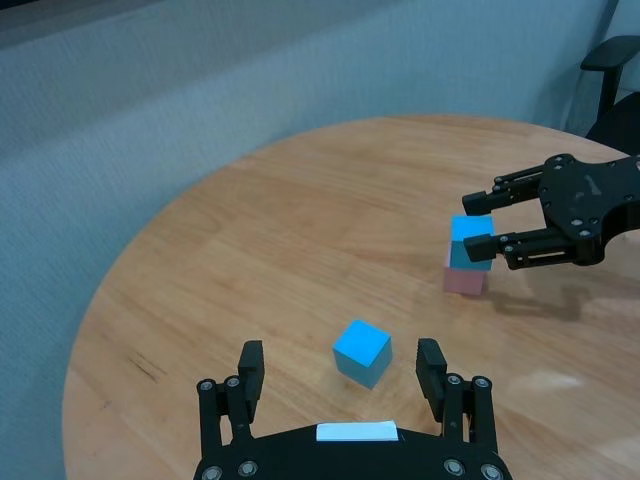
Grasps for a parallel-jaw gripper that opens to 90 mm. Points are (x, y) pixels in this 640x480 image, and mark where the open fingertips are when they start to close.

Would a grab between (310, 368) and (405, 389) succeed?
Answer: Yes

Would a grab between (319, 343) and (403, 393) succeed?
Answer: Yes

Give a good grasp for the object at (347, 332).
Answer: [[341, 330], [392, 395]]

